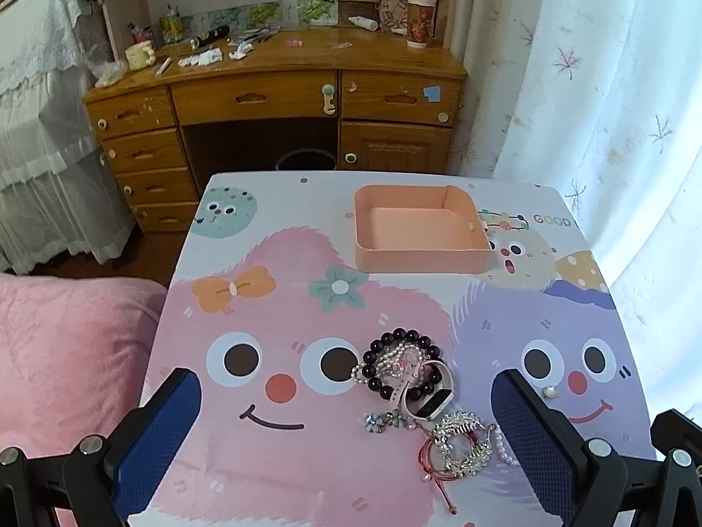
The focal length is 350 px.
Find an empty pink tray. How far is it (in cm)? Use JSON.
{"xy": [420, 258], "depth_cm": 43.0}
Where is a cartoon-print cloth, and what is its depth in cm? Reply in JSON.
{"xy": [288, 455], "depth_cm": 31.6}
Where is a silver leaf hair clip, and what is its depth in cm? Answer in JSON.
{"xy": [459, 441], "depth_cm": 32.3}
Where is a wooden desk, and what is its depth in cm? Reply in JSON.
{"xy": [277, 95], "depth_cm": 85.2}
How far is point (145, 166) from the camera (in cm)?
102.3
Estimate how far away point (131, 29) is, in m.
0.875
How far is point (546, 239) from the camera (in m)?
0.501
